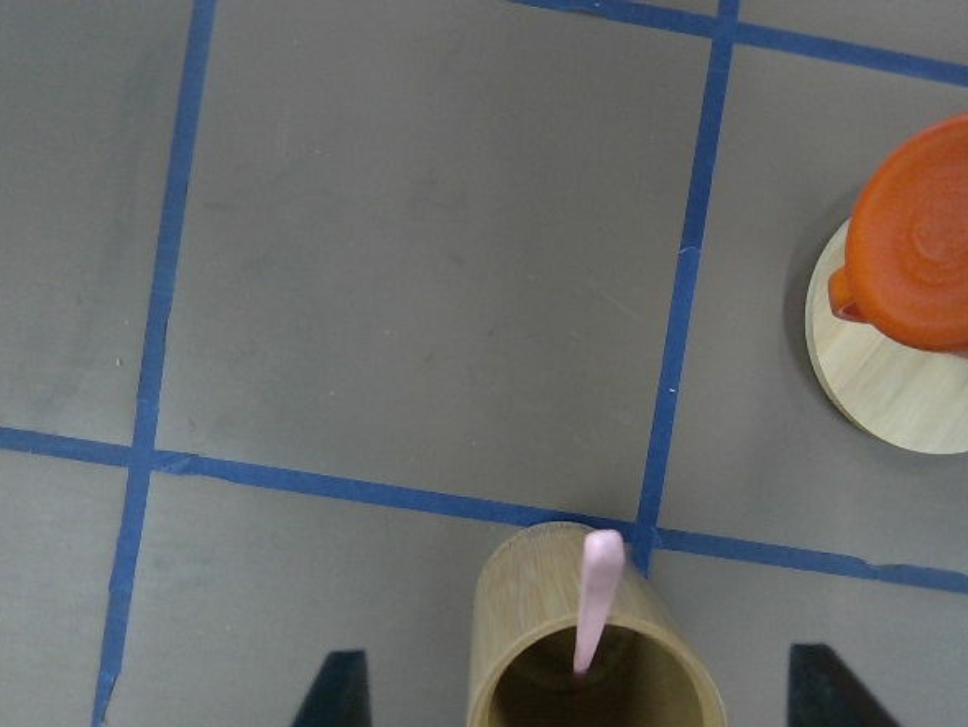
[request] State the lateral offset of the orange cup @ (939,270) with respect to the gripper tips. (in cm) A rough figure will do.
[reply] right 10 centimeters
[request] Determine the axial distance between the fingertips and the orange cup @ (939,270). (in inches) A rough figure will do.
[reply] 2 inches
